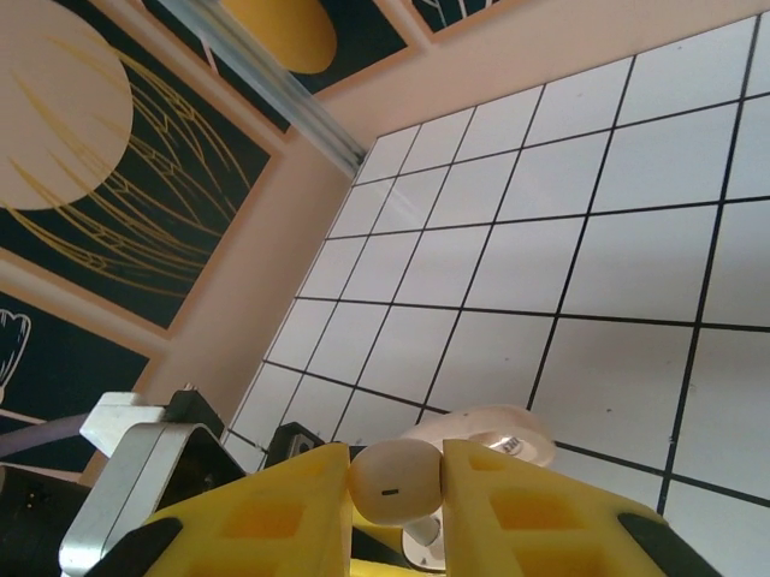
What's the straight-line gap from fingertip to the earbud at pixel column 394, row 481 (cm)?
0.6cm

